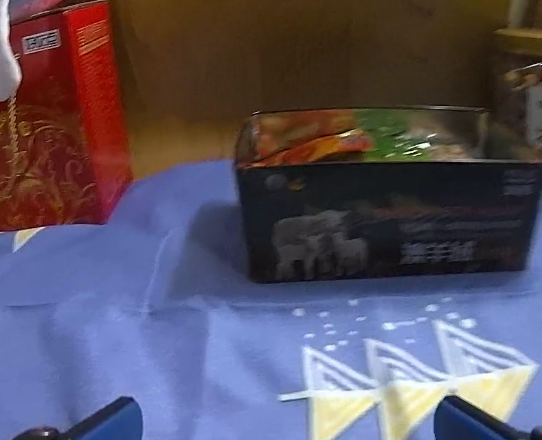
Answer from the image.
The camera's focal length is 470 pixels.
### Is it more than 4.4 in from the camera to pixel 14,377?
Yes.

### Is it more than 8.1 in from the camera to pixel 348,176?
Yes.

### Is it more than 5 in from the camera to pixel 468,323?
Yes.

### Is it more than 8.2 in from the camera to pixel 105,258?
Yes.

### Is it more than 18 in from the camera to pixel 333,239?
No.

